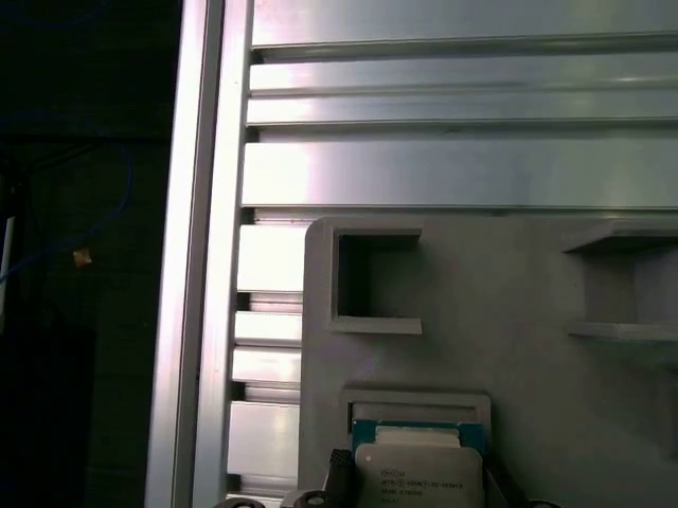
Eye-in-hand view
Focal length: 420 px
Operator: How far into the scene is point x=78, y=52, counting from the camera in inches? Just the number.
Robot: 42.6
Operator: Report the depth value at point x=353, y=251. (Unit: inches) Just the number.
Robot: 6.8
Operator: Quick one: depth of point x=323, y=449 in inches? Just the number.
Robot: 6.7
